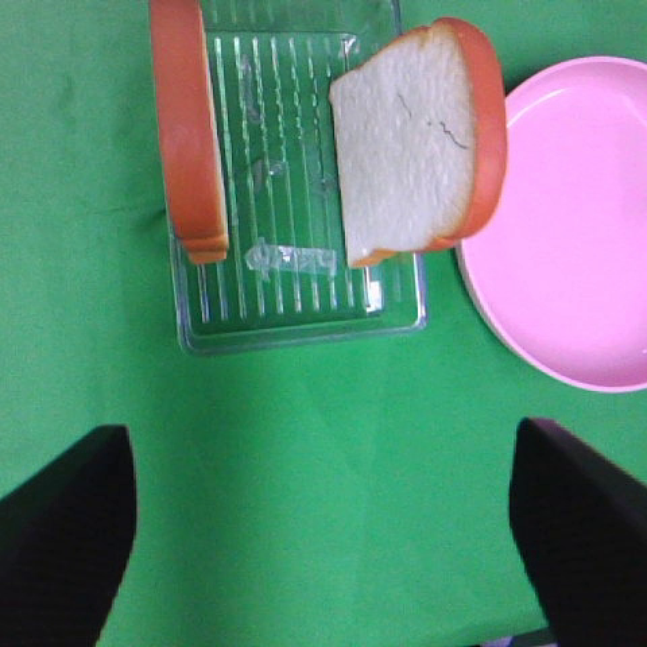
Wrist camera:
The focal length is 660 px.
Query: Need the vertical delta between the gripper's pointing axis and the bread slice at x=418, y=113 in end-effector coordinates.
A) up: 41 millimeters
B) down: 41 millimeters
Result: A)
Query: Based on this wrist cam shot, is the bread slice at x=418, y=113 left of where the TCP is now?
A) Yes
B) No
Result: B)
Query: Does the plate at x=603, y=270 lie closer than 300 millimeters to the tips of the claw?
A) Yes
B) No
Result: B)
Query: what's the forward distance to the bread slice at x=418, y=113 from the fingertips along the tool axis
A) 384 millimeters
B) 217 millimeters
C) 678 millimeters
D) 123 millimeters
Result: B)
